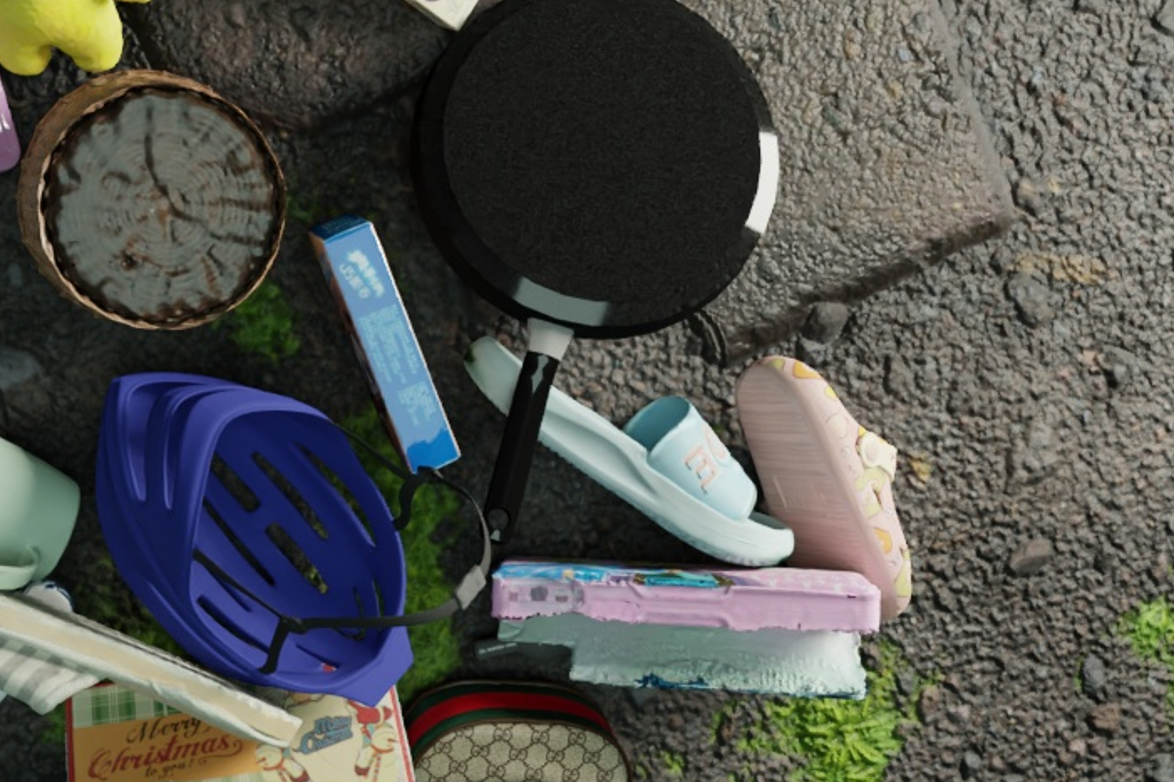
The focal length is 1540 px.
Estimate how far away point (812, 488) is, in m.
0.95
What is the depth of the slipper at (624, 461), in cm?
96.0
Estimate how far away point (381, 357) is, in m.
0.91
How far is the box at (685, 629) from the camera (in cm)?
95.0
